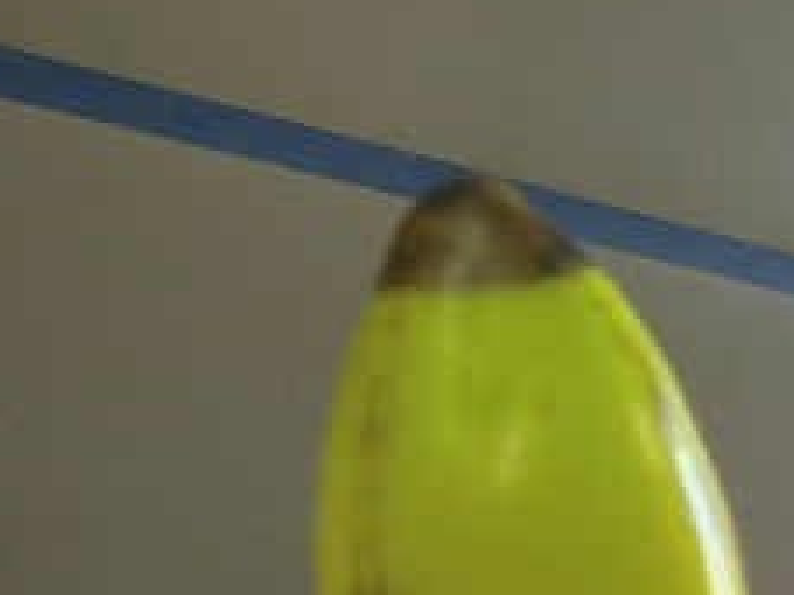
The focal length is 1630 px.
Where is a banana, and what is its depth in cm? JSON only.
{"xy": [529, 572], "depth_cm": 11.9}
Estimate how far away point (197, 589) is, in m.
0.340
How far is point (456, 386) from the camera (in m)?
0.123
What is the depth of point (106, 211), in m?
0.327
